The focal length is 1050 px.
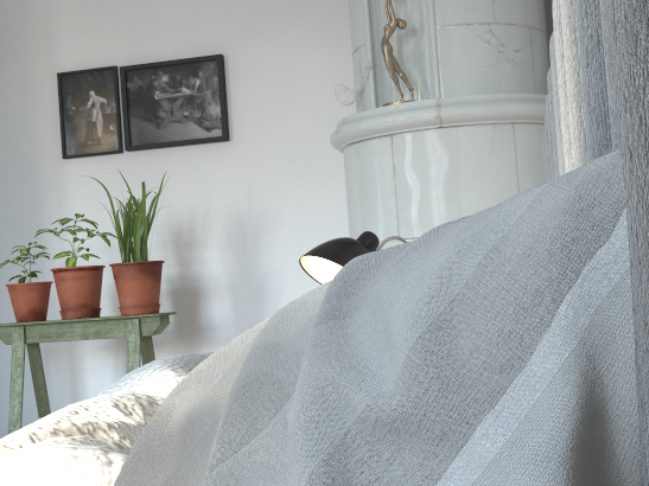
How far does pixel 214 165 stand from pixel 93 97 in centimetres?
57

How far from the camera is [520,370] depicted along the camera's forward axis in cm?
37

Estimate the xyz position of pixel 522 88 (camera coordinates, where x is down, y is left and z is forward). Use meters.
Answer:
(-0.46, -0.59, 3.16)

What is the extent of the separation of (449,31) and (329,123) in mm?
893

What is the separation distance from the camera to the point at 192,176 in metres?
4.02

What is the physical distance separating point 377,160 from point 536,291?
2.80 m

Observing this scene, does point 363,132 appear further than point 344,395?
Yes

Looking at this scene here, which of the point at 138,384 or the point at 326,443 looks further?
the point at 138,384

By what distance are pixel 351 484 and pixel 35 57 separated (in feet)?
13.2

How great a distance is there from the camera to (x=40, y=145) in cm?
415

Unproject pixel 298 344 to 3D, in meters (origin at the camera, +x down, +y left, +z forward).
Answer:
(0.05, 0.01, 0.47)

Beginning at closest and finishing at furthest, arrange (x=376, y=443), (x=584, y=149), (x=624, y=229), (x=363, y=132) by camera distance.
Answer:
(x=624, y=229) < (x=376, y=443) < (x=584, y=149) < (x=363, y=132)

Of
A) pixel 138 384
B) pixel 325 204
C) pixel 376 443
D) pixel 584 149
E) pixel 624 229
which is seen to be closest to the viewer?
pixel 624 229

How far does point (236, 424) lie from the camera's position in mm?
446

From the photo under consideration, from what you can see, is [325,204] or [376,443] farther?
[325,204]

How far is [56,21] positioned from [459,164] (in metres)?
1.94

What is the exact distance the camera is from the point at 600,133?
47cm

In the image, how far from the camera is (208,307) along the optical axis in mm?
3995

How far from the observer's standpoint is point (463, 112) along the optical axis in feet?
9.88

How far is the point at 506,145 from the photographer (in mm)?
3064

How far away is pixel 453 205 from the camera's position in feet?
9.99

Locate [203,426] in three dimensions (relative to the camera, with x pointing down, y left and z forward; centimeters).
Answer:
(8, 6, 48)

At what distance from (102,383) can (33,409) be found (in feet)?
1.02
